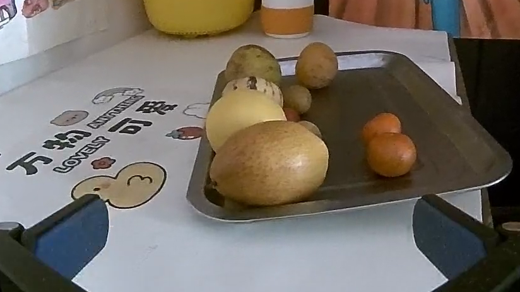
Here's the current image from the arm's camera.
**Question:** In terms of actual size, which is smaller: the yellow-green fruit at (271, 164) or the small orange fruit at (389, 152)?
**Answer:** The small orange fruit

**Question:** For a robot that picked up the yellow-green fruit at (271, 164), which way would it carry it to reach the small orange fruit at (389, 152), left or right in the frame?
**Answer:** Right

**Question:** the spot where the rectangular metal tray at (460, 156) is: what camera-relative move (left/right, up/down, forward/back) gets the small orange fruit at (389, 152) there? (Unit: mm) A rough figure will do.
**Answer:** 56 millimeters to the right / 6 millimeters down / 14 millimeters forward

